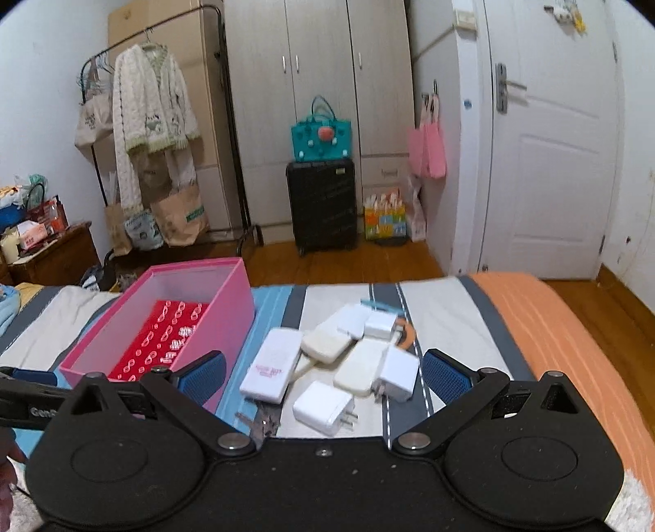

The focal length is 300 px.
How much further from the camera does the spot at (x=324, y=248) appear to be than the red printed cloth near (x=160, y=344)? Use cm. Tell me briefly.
by 134.6 centimetres
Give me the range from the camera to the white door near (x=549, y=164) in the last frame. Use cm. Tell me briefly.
Close to 103.1 centimetres.
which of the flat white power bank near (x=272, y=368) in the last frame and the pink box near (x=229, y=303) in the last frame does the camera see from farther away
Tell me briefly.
Farther: the pink box
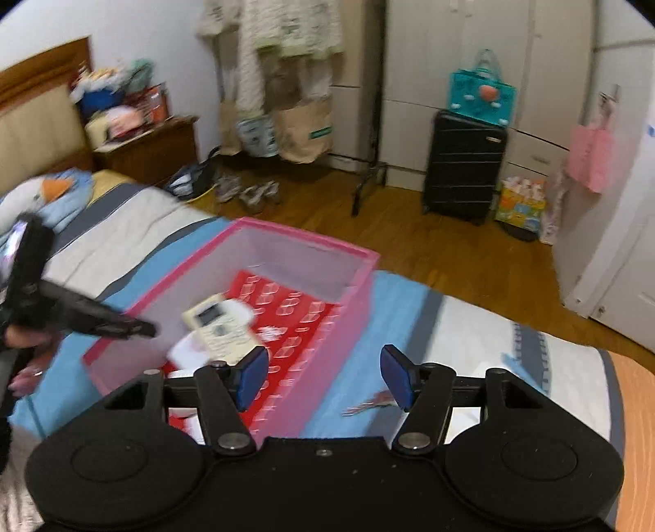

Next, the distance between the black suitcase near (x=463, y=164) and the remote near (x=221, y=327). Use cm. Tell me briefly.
They're about 132.8 centimetres apart.
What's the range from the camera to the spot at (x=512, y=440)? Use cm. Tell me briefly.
Depth: 5.1 centimetres.
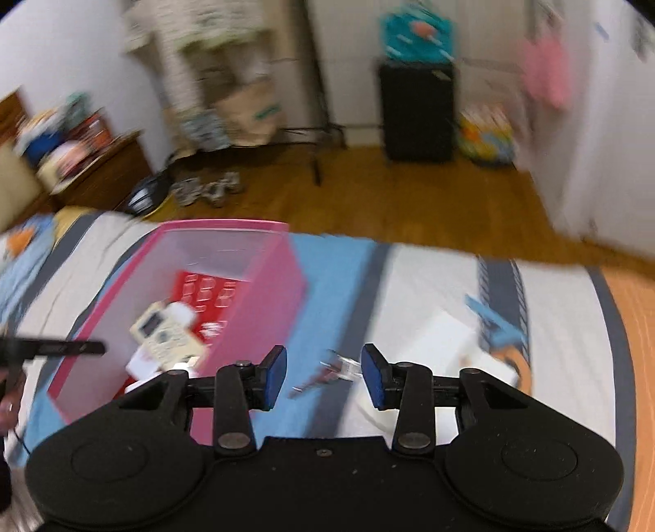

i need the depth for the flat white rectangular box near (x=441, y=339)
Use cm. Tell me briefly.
I'd estimate 31.4 centimetres.
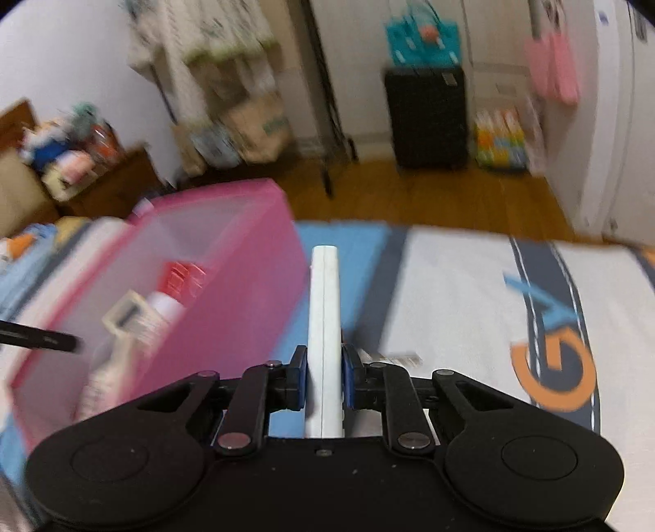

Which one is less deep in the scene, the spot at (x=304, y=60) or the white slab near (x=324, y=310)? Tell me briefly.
The white slab near (x=324, y=310) is closer to the camera.
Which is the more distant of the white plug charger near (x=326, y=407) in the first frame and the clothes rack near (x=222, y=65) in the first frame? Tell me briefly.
The clothes rack sits farther back.
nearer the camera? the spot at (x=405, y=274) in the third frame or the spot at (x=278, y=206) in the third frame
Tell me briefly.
The nearer one is the spot at (x=405, y=274) in the third frame.
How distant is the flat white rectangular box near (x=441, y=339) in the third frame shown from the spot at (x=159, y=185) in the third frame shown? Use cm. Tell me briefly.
My estimate is 117.6 centimetres.
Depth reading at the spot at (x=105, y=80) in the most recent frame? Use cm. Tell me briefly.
Looks like 103.3 centimetres.
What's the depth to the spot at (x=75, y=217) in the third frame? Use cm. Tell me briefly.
It's roughly 77.0 centimetres from the lens.
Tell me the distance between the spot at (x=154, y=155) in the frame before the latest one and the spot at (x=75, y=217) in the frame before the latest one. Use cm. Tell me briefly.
~94.9 centimetres
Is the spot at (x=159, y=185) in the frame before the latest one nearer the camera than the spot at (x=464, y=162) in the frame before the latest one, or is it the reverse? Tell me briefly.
The spot at (x=159, y=185) in the frame before the latest one is in front.
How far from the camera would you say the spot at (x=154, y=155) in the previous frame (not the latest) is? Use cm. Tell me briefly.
Depth: 152.4 centimetres.
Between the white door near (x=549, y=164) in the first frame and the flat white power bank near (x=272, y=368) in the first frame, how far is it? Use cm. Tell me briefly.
About 142.9 centimetres.
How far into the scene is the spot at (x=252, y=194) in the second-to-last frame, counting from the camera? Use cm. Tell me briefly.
It's about 143.3 centimetres away.
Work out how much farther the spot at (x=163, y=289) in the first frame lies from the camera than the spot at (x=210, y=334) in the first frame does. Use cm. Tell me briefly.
About 17.2 centimetres.
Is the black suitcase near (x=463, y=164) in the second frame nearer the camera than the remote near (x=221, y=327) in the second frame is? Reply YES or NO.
NO
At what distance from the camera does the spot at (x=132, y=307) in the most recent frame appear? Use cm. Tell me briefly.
The spot at (x=132, y=307) in the most recent frame sits about 29.5 centimetres away.
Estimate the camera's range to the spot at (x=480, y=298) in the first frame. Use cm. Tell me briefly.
Maybe 50.9 centimetres.
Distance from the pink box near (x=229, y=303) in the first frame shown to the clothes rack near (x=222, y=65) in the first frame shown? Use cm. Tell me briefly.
About 177.2 centimetres, straight-line.
